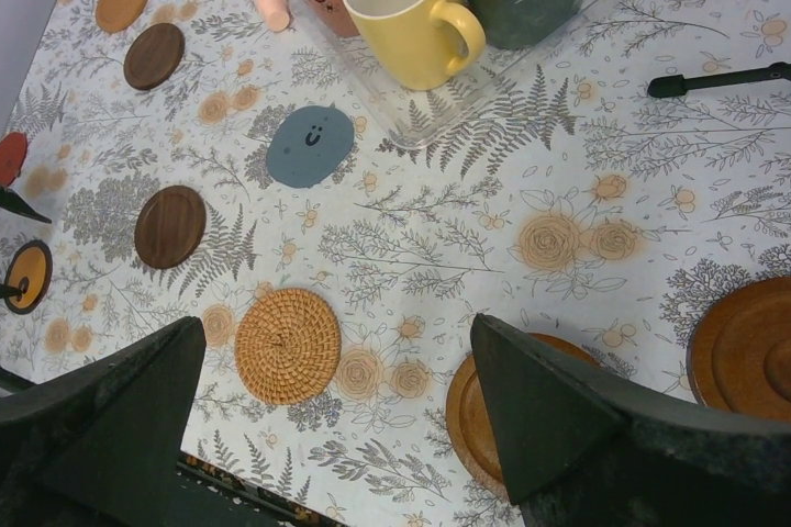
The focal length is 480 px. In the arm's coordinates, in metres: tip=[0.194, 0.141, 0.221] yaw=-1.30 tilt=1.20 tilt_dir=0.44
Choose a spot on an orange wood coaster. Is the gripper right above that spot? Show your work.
Orange wood coaster: pixel (466, 408)
Going straight down, the gripper lands at: (461, 371)
Gap right in the image ≈ 0.001 m
Gap up in the image ≈ -0.026 m
Image right, in the arm's axes = (cos(yaw), sin(yaw)) = (cos(-1.30), sin(-1.30)) = (0.267, -0.964)
Image up, in the arm's axes = (-sin(yaw), cos(yaw)) = (0.964, 0.267)
Move = gap right · image right + gap up · image up = 0.001 · (0.267, -0.964) + (-0.026) · (0.964, 0.267) = (-0.025, -0.008) m
New position = tip + move = (0.194, 0.141) + (-0.025, -0.008) = (0.169, 0.133) m
Distance to move = √((-0.025)² + (-0.008)²) = 0.026 m
Lined up (within 0.02 m)? 0.026 ≥ 0.02, so no
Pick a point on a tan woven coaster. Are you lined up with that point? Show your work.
Tan woven coaster: pixel (288, 337)
Going straight down, the gripper lands at: (461, 371)
Gap right in the image ≈ -0.141 m
Gap up in the image ≈ 0.033 m
Image right, in the arm's axes = (cos(yaw), sin(yaw)) = (cos(-1.30), sin(-1.30)) = (0.267, -0.964)
Image up, in the arm's axes = (-sin(yaw), cos(yaw)) = (0.964, 0.267)
Move = gap right · image right + gap up · image up = -0.141 · (0.267, -0.964) + 0.033 · (0.964, 0.267) = (-0.006, 0.145) m
New position = tip + move = (0.194, 0.141) + (-0.006, 0.145) = (0.188, 0.286) m
Distance to move = √((-0.006)² + 0.145²) = 0.145 m
Lined up (within 0.02 m)? 0.145 ≥ 0.02, so no
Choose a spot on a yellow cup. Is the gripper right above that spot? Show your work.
Yellow cup: pixel (408, 27)
Going straight down, the gripper lands at: (461, 371)
Gap right in the image ≈ -0.003 m
Gap up in the image ≈ 0.227 m
Image right, in the arm's axes = (cos(yaw), sin(yaw)) = (cos(-1.30), sin(-1.30)) = (0.267, -0.964)
Image up, in the arm's axes = (-sin(yaw), cos(yaw)) = (0.964, 0.267)
Move = gap right · image right + gap up · image up = -0.003 · (0.267, -0.964) + 0.227 · (0.964, 0.267) = (0.218, 0.064) m
New position = tip + move = (0.194, 0.141) + (0.218, 0.064) = (0.412, 0.205) m
Distance to move = √(0.218² + 0.064²) = 0.227 m
Lined up (within 0.02 m)? 0.227 ≥ 0.02, so no
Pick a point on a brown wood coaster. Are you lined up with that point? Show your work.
Brown wood coaster: pixel (171, 219)
Going straight down, the gripper lands at: (461, 371)
Gap right in the image ≈ -0.280 m
Gap up in the image ≈ 0.163 m
Image right, in the arm's axes = (cos(yaw), sin(yaw)) = (cos(-1.30), sin(-1.30)) = (0.267, -0.964)
Image up, in the arm's axes = (-sin(yaw), cos(yaw)) = (0.964, 0.267)
Move = gap right · image right + gap up · image up = -0.280 · (0.267, -0.964) + 0.163 · (0.964, 0.267) = (0.082, 0.313) m
New position = tip + move = (0.194, 0.141) + (0.082, 0.313) = (0.276, 0.454) m
Distance to move = √(0.082² + 0.313²) = 0.324 m
Lined up (within 0.02 m)? 0.324 ≥ 0.02, so no
